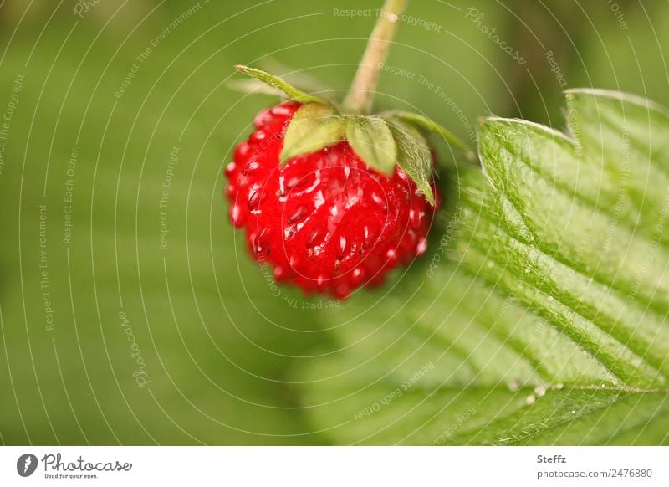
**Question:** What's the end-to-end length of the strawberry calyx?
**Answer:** The true length of the strawberry calyx, not its pixel size, is 1.5cm.

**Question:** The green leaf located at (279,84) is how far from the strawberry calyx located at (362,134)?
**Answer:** The vector from the strawberry calyx located at (362,134) to the green leaf located at (279,84) has a length of 0.6cm.

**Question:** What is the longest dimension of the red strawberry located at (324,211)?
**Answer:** The longest measurement of the red strawberry located at (324,211) is around 1.3cm.

